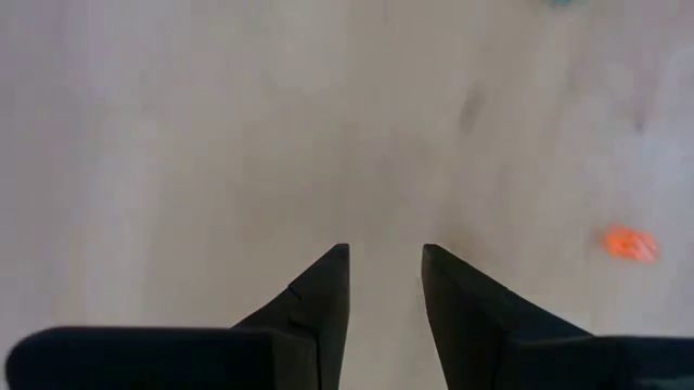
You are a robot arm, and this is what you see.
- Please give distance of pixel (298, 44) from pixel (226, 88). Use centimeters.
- 4.2 cm
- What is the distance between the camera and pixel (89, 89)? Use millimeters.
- 167 mm
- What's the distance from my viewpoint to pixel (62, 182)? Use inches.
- 6.7 in
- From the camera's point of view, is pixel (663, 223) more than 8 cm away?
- yes
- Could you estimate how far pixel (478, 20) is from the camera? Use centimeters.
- 17.9 cm
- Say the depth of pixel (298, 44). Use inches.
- 6.8 in
